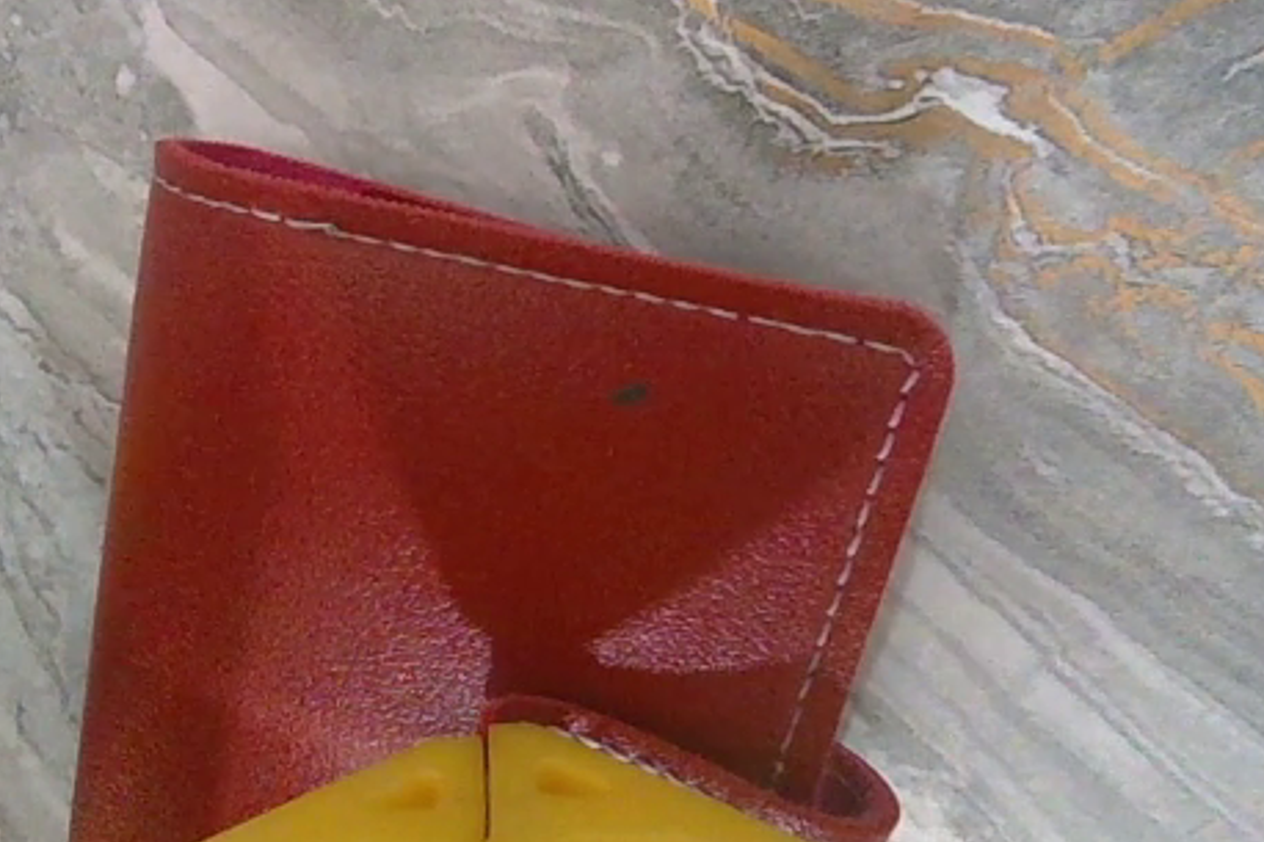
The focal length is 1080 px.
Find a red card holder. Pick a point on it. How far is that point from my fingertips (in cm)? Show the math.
Where the fingertips would meet: at (485, 787), depth ~ 9.3 cm
Red card holder: at (459, 467), depth ~ 9.3 cm
Forward = object depth - fingertip depth = 9.3 - 9.3 = 0.0 cm
Right of the fingertips ~ -0.2 cm
Down from the fingertips ~ -2.8 cm
Straight-line distance = sqrt(forward**2 + right**2 + down**2) = sqrt(0.0**2 + (-0.2)**2 + (-2.8)**2) = 2.8 cm
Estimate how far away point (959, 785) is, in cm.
10.5
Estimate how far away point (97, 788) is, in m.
0.117
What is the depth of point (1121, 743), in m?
0.100
